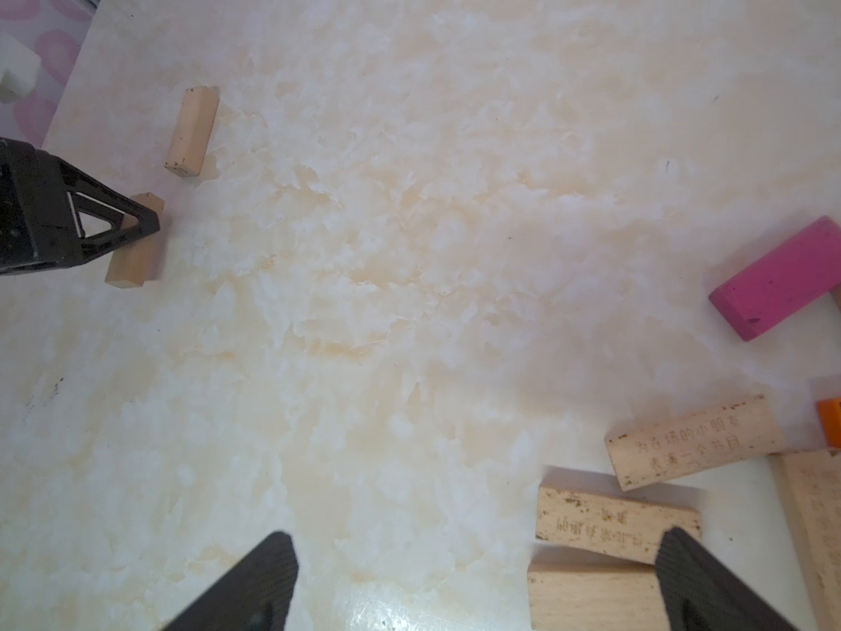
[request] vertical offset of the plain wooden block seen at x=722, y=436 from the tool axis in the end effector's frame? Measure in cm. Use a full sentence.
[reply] The gripper's vertical error to the plain wooden block seen at x=722, y=436, expressed in its own frame, is 3.1 centimetres down.
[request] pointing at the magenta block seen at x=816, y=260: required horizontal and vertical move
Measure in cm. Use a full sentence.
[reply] To line the gripper up with the magenta block seen at x=816, y=260, it should move 16.7 centimetres to the right and 3.7 centimetres up.
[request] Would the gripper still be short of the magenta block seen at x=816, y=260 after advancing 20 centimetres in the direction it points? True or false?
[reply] false
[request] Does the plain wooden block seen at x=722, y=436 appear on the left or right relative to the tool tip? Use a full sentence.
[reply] For alignment with the plain wooden block seen at x=722, y=436, the direction of travel is right.
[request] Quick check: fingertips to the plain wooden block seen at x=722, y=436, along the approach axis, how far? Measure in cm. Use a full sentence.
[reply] Counting only the direction the gripper points, the plain wooden block seen at x=722, y=436 is ahead of the jaw tips by 7.9 centimetres.
